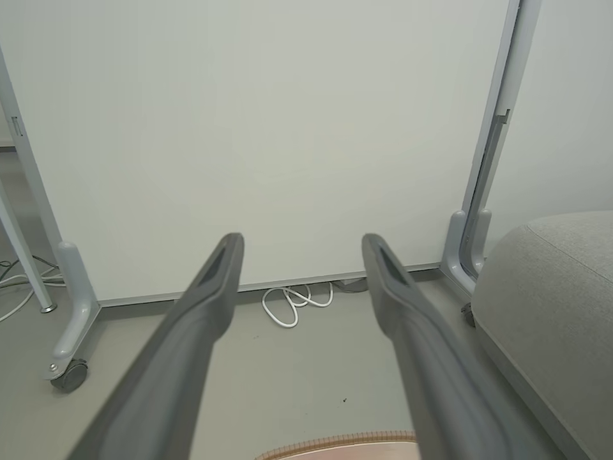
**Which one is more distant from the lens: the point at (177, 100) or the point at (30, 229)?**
point at (30, 229)

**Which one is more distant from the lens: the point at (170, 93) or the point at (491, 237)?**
point at (491, 237)

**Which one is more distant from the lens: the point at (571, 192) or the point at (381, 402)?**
point at (571, 192)

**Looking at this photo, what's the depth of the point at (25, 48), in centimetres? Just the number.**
51.0

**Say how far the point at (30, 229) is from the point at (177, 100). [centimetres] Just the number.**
113.2

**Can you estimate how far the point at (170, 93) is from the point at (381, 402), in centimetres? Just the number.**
72.7

